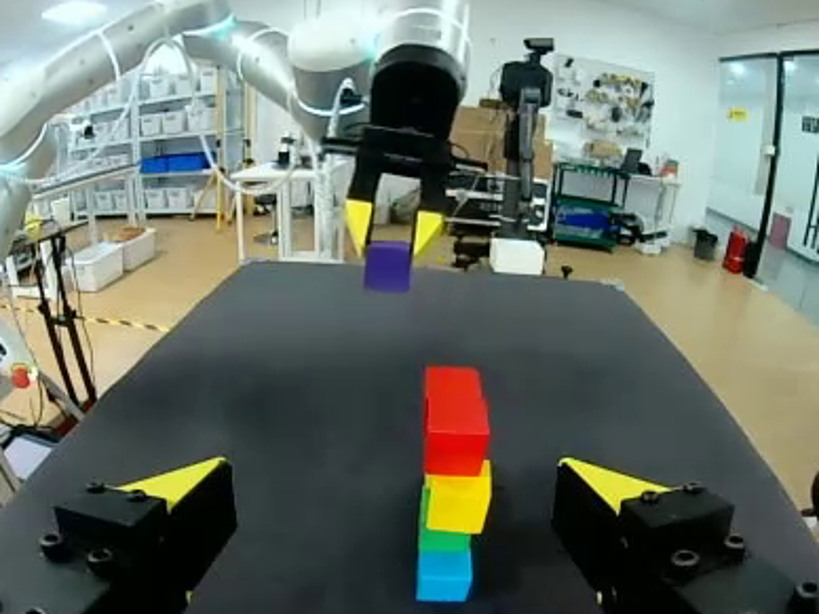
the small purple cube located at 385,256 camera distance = 0.296 metres
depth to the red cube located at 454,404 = 0.229 metres
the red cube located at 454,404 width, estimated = 0.032 metres
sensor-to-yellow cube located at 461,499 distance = 0.208 metres
